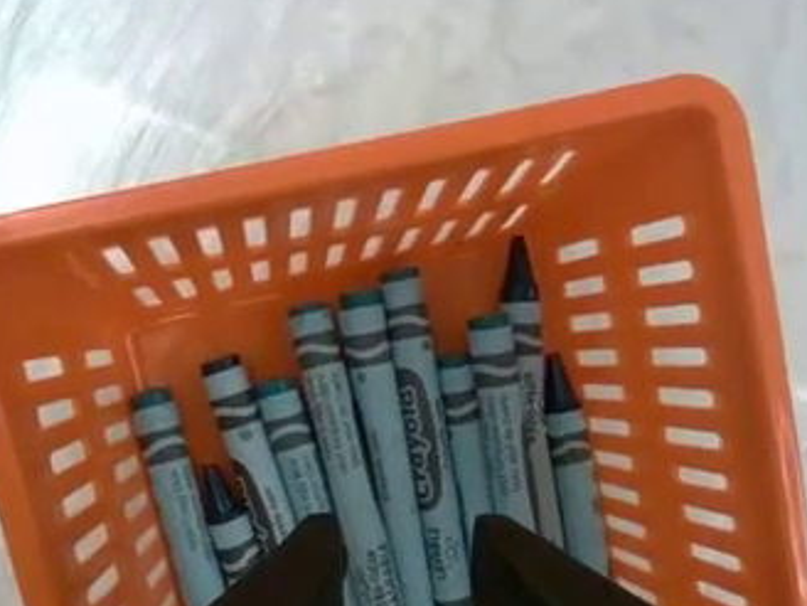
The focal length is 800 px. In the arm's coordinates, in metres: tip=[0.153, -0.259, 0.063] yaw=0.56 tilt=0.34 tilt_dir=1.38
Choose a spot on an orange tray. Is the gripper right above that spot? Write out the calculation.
Orange tray: at (697, 360)
Where the gripper would land: (337, 498)
Offset right in the picture ~ 0.049 m
Offset up in the picture ~ 0.026 m
Picture right, in the arm's axes = (cos(yaw), sin(yaw)) = (cos(0.56), sin(0.56)) = (0.847, 0.531)
Picture up, in the arm's axes = (-sin(yaw), cos(yaw)) = (-0.531, 0.847)
Move = offset right * picture right + offset up * picture up = 0.049 * (0.847, 0.531) + 0.026 * (-0.531, 0.847) = (0.028, 0.048) m
New position = tip + move = (0.153, -0.259) + (0.028, 0.048) = (0.181, -0.211) m
Length of the move = sqrt(0.028**2 + 0.048**2) = 0.056 m
Lined up (within 0.02 m)? 0.056 >= 0.02, so no
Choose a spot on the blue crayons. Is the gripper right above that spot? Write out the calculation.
Blue crayons: at (389, 471)
Where the gripper would land: (337, 498)
Offset right in the picture ~ 0.010 m
Offset up in the picture ~ 0.004 m
Picture right, in the arm's axes = (cos(yaw), sin(yaw)) = (cos(0.56), sin(0.56)) = (0.847, 0.531)
Picture up, in the arm's axes = (-sin(yaw), cos(yaw)) = (-0.531, 0.847)
Move = offset right * picture right + offset up * picture up = 0.010 * (0.847, 0.531) + 0.004 * (-0.531, 0.847) = (0.006, 0.009) m
New position = tip + move = (0.153, -0.259) + (0.006, 0.009) = (0.159, -0.250) m
Length of the move = sqrt(0.006**2 + 0.009**2) = 0.011 m
Lined up (within 0.02 m)? 0.011 < 0.02, so yes
